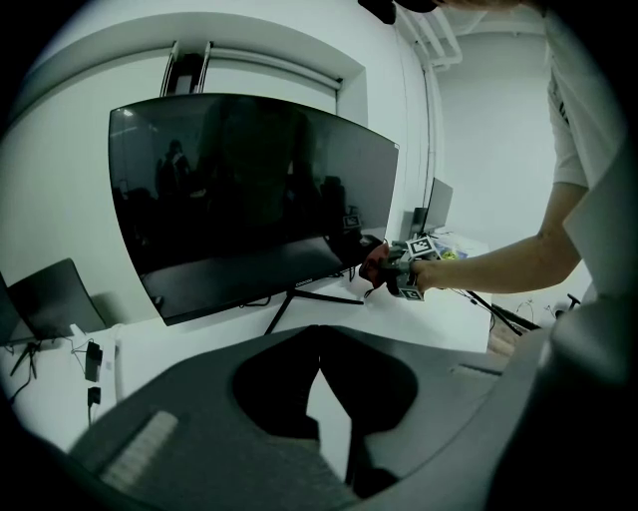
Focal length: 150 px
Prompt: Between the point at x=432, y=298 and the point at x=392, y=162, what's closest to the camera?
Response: The point at x=392, y=162.

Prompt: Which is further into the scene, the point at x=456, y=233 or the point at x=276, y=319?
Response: The point at x=456, y=233.

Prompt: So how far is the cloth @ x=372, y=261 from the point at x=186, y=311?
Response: 47.2 cm.

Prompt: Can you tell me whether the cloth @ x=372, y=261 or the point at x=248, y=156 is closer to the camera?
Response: The point at x=248, y=156.

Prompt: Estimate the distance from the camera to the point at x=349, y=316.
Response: 38.9 cm.

